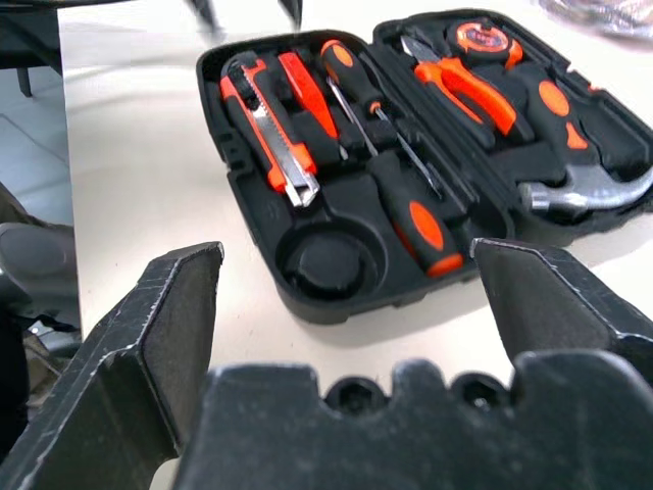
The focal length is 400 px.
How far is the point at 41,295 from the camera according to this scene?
371 millimetres

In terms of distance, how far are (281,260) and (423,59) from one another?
0.22 meters

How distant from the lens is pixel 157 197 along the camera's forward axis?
0.847 feet

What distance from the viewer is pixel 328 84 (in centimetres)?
31.3

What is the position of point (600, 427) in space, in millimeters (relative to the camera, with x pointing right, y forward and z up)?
(30, 43, -20)

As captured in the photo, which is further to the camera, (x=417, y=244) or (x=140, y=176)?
(x=140, y=176)

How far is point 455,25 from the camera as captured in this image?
0.36m

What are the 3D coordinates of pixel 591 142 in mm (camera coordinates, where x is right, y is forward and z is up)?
(188, 283, 70)

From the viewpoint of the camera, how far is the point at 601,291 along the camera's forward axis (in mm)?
64

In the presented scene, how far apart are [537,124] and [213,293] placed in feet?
0.93

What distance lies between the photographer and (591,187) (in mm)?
255

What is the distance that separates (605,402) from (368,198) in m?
0.20

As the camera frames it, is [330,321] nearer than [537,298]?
No

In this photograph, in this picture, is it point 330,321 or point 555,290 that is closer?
point 555,290

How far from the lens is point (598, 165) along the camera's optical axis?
0.27m

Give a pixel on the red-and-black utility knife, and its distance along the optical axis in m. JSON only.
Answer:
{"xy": [266, 119], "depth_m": 0.271}

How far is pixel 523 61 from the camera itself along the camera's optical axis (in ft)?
1.15

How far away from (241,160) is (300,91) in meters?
0.08
